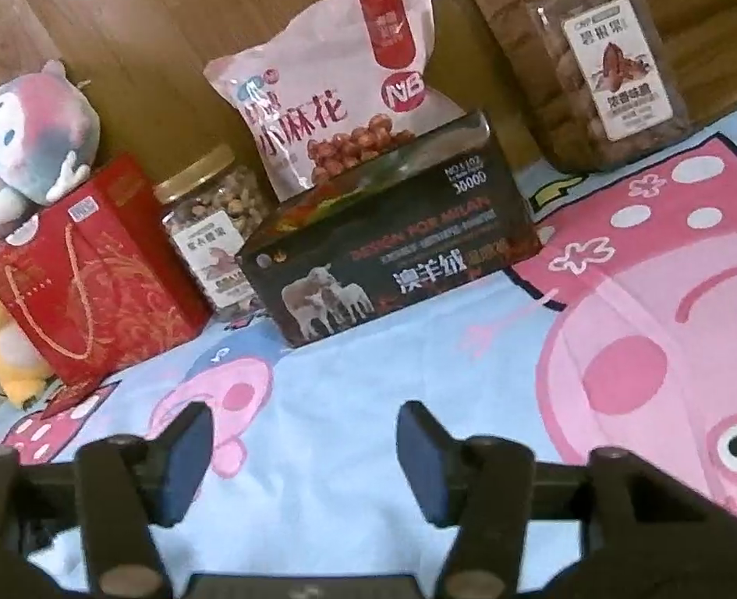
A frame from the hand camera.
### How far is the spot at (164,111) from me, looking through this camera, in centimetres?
58.1 centimetres.

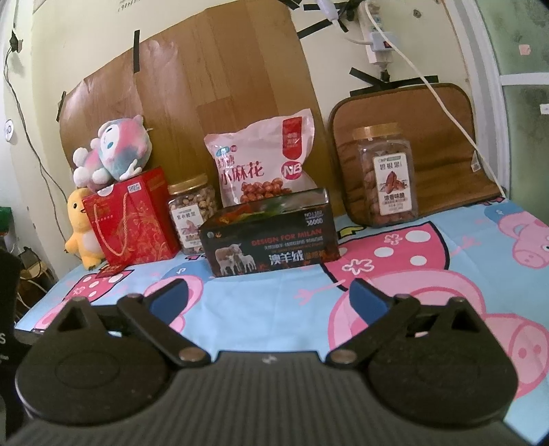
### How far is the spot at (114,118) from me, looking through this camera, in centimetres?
55.0 centimetres.

